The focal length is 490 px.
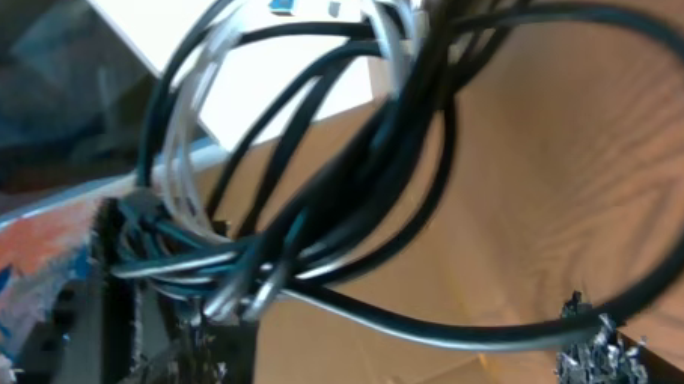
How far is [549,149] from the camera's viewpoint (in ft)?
1.006

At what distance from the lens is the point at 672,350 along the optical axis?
0.825 ft

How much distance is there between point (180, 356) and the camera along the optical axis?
8.7 cm

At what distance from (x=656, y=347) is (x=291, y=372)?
81.4 centimetres

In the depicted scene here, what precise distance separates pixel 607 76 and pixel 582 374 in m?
0.185

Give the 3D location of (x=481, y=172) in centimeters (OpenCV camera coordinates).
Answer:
(13.7, -1.9, 47.1)

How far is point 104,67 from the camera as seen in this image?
98.2 cm

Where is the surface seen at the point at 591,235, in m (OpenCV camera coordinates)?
(0.156, 0.027, 0.295)

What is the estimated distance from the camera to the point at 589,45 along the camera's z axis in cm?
22.3

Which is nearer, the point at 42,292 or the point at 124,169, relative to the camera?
the point at 42,292

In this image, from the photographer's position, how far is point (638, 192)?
230 millimetres

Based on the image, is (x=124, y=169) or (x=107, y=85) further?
(x=124, y=169)

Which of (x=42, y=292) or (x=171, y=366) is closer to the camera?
(x=171, y=366)

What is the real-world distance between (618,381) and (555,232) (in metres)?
0.303

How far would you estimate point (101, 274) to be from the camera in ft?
0.600

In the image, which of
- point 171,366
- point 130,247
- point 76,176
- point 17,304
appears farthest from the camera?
point 76,176

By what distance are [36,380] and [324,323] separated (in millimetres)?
820

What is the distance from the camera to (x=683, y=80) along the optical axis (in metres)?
0.174

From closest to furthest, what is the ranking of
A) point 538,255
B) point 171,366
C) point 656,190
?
1. point 171,366
2. point 656,190
3. point 538,255

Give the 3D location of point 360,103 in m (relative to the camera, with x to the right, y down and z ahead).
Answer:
(0.045, -0.205, 1.124)

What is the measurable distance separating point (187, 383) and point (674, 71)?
0.638 feet

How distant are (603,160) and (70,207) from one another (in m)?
1.149

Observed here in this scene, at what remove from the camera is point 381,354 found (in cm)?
97.5
